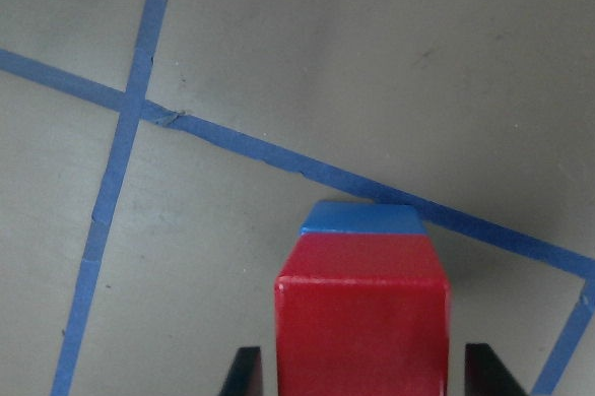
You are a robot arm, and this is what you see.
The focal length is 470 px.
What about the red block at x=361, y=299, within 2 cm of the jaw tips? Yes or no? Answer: no
